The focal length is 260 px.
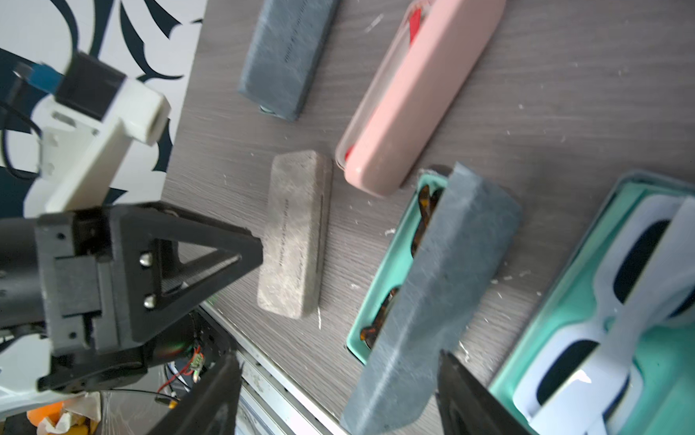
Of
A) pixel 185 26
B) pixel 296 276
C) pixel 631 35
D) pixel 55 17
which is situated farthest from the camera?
pixel 185 26

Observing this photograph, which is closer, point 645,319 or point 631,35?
point 645,319

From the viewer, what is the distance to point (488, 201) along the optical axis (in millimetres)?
140

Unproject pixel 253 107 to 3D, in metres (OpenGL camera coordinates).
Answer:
(-0.142, 0.154, -0.394)

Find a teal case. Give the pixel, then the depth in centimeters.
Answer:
(633, 303), 13.7 centimeters

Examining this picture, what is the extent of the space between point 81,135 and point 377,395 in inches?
8.37

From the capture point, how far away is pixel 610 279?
0.497 feet

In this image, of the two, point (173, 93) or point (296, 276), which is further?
point (173, 93)

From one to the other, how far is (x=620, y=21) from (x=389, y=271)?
223 millimetres

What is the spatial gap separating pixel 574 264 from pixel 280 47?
0.301 metres

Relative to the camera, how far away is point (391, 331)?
15.0 centimetres

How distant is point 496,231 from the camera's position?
15.7cm

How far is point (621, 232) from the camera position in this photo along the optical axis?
152 millimetres

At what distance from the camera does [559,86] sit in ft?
0.608

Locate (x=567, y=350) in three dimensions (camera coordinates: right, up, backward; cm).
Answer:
(13.2, -7.4, -16.1)

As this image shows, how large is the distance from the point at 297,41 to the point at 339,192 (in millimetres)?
156

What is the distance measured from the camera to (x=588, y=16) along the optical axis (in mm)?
180

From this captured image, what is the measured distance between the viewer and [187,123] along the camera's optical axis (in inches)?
20.63
